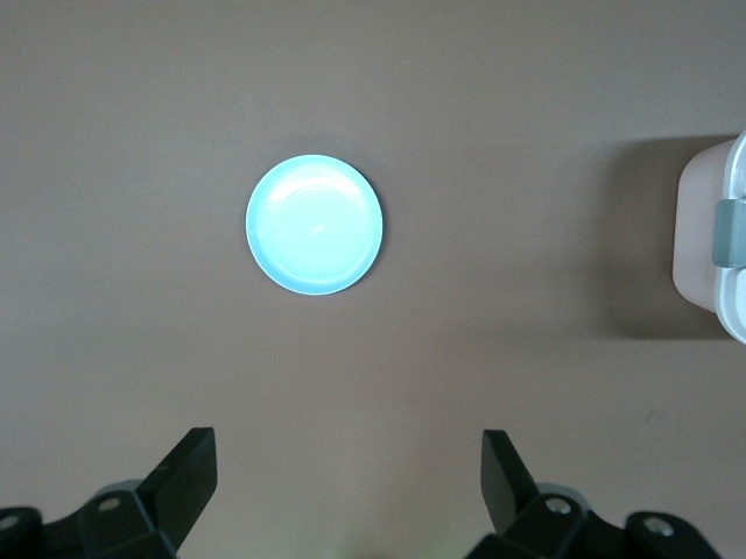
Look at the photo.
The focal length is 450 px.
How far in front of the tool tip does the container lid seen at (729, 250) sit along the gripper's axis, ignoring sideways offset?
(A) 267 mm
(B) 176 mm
(A) 267 mm
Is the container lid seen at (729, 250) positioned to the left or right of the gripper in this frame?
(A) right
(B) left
(A) right
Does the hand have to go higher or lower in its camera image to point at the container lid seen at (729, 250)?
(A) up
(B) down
(A) up
